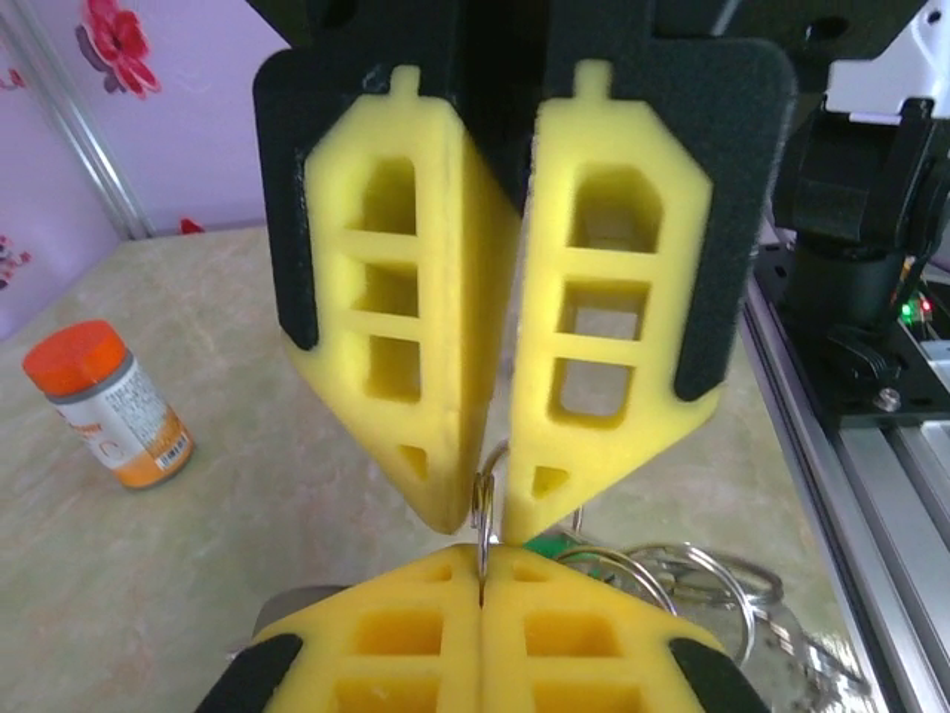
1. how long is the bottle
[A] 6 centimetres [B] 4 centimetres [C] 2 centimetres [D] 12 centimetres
[D]
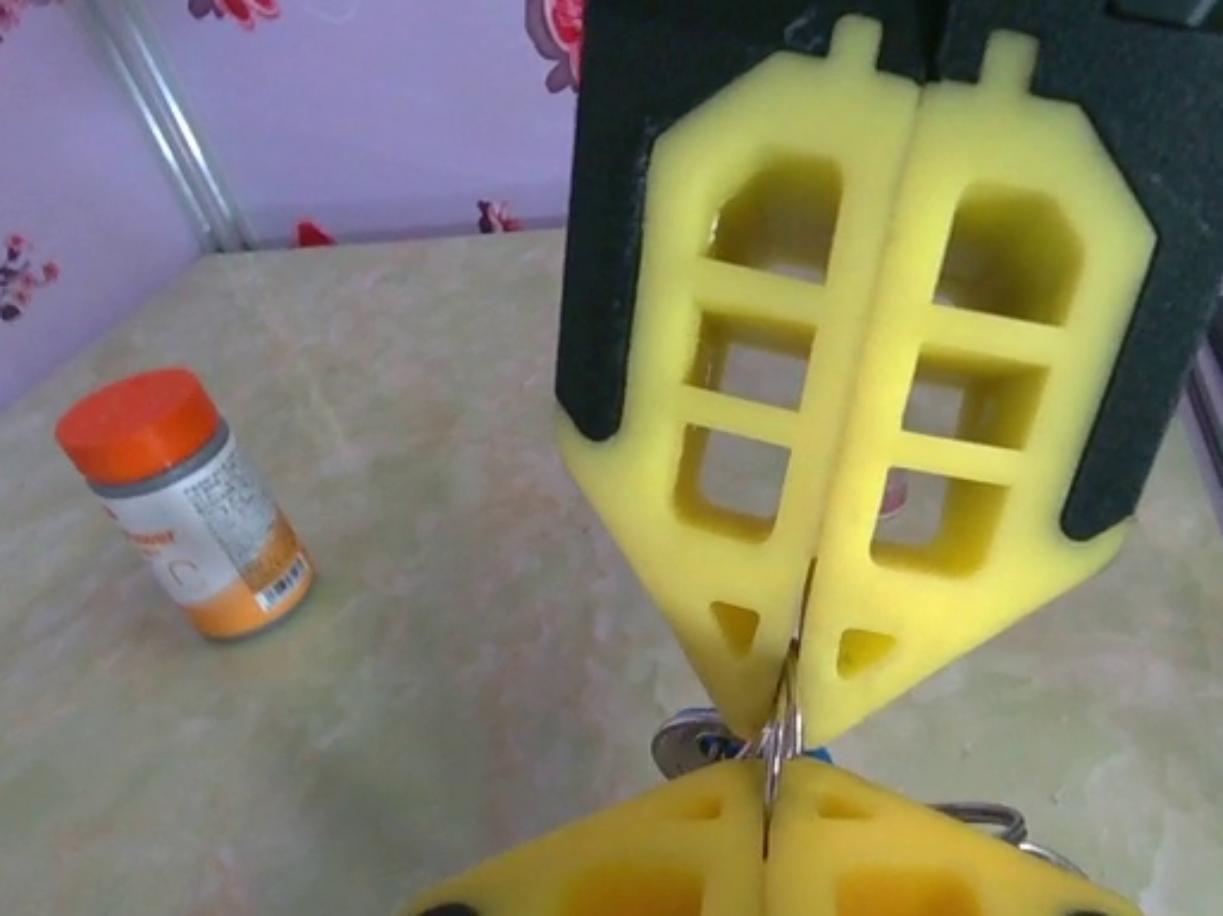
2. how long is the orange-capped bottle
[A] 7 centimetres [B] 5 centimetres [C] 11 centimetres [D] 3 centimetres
[C]
